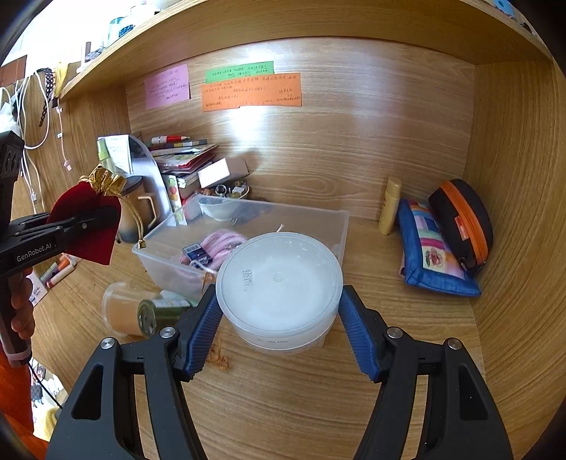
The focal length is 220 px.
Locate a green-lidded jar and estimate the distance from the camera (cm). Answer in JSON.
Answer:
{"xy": [156, 313], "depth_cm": 15.1}

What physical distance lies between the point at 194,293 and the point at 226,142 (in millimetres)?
281

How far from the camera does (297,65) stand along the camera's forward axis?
262 millimetres

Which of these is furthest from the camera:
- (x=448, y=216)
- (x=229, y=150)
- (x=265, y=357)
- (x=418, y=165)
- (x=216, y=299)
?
(x=229, y=150)

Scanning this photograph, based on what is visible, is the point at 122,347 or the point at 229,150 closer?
the point at 122,347

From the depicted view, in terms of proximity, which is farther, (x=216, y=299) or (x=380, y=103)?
(x=380, y=103)

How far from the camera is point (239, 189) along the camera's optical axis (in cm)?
36.8

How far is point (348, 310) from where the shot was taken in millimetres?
91

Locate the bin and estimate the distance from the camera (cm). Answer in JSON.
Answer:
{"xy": [333, 219], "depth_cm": 27.4}

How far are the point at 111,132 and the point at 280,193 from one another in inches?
17.01

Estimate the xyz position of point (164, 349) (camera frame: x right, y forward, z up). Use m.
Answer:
(-0.040, 0.061, -0.040)

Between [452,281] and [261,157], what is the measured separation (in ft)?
1.16

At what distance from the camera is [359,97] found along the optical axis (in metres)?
0.27

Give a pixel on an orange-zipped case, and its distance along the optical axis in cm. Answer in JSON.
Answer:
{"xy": [463, 219], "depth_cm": 19.1}

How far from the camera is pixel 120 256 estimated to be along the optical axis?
31.6 centimetres

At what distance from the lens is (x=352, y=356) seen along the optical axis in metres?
0.18

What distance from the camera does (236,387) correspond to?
6.34 inches

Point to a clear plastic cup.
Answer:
[120,311]

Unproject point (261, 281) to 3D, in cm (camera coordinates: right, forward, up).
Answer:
(-0.9, 10.4, -2.2)

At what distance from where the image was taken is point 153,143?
1.182 ft

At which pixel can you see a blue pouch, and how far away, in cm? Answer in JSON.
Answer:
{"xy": [432, 258], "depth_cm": 20.9}

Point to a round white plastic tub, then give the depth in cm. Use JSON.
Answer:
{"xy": [279, 283], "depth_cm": 10.3}

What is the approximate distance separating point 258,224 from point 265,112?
0.19 metres
